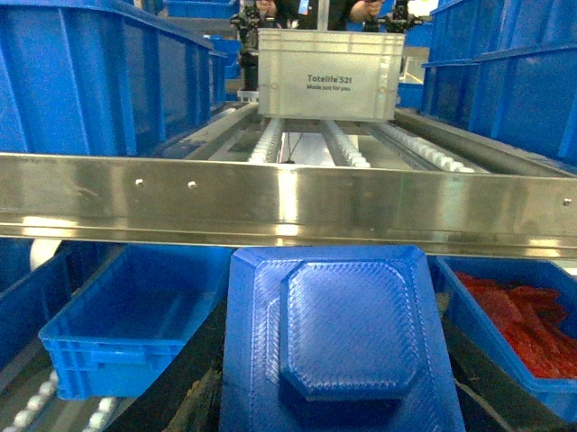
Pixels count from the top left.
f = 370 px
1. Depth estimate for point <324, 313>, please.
2.5 inches.
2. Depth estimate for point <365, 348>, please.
2.5 inches.
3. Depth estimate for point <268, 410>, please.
2.4 inches.
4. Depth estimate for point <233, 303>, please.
2.7 inches.
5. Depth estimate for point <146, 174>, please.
14.8 inches.
